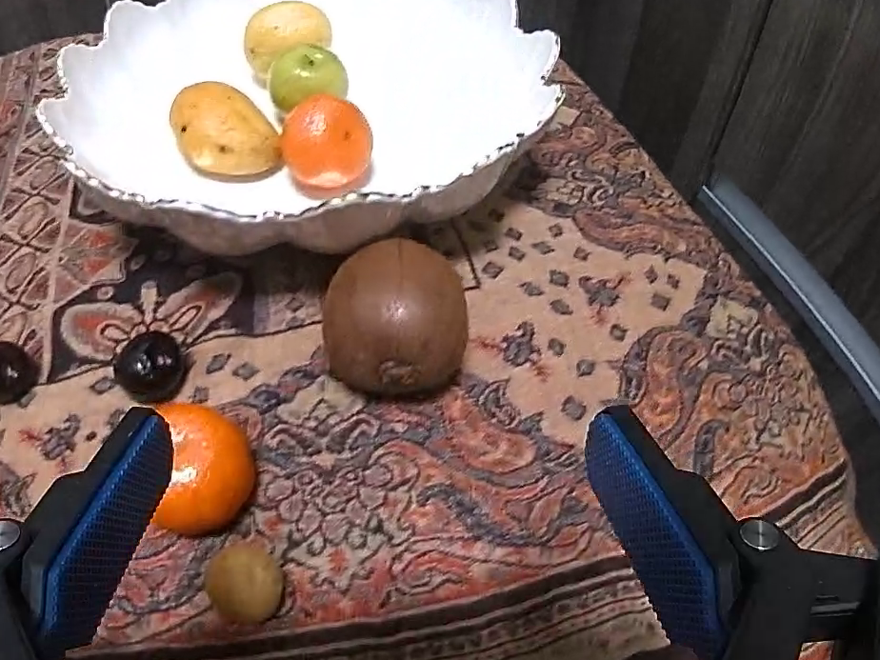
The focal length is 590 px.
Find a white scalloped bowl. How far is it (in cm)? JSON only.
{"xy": [451, 85], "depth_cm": 35.8}
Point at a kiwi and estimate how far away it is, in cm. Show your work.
Position in the image: (393, 309)
Edges: (395, 238), (395, 394)
Apparent size = 394 - 238 = 156 px
True size ≈ 5.9 cm
Depth = focal length · true size / apparent size = 590 · 5.9 / 156 = 22.3 cm
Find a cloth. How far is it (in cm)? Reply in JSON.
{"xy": [467, 657], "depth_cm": 15.6}
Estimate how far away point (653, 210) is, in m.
0.305
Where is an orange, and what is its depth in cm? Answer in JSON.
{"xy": [208, 493], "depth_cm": 17.1}
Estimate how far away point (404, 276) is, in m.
0.212
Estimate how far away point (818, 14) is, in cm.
27.9
